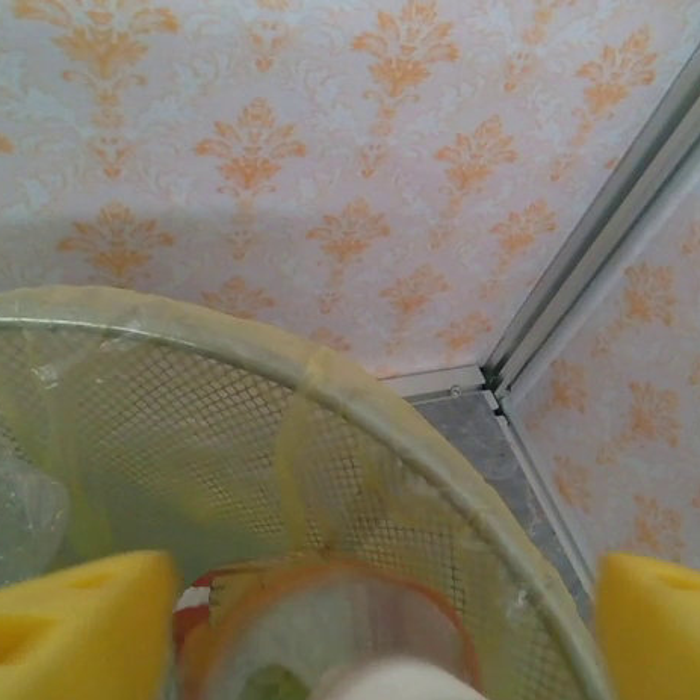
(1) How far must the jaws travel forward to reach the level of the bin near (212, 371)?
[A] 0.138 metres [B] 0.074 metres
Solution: [B]
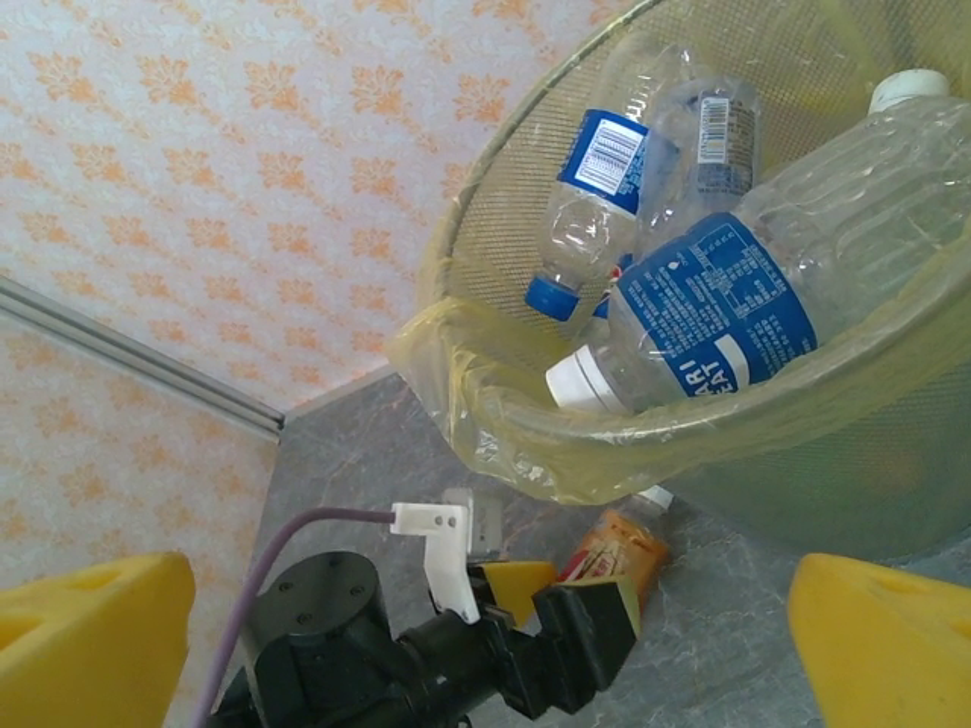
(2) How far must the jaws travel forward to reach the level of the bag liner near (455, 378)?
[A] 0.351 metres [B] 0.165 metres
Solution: [B]
